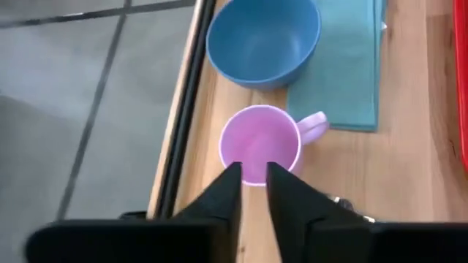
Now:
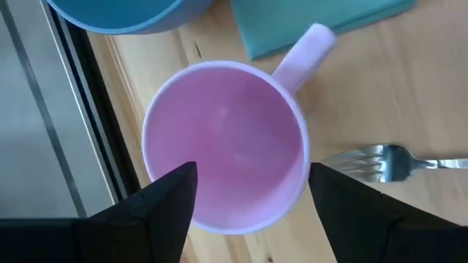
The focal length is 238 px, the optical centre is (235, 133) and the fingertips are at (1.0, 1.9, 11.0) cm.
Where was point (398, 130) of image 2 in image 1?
[351, 193]
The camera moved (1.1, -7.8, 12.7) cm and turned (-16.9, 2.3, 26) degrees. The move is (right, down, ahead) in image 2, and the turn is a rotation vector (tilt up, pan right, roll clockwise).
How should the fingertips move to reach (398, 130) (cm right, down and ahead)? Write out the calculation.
Match in image 1: (351, 193)
Lens distortion: small
Corrected for the turn = (351, 193) rotated by (16.9, -2.3, -26) degrees = (338, 70)
Shift in x = 338 − 398 = -60 px
Pixels from centre = 338 − 235 = 103 px
Depth = (focal length × move right − pixels from centre × move ahead) / shift = (238 × 1.1 − 103 × 12.7) / (-60) = (261.8 − 1308.1) / (-60) = -1046.3 / (-60) = 17.4 cm
Right of the camera ≈ 12.1 cm
Down from the camera ≈ -0.2 cm
From the fingertips = (right, down, depth) − fingertips = (12.1, -0.2, 17.4) − (1.0, 1.9, 11.0) = (11.1, -2.1, 6.4) cm
Would closing now pinch that exact spot? no
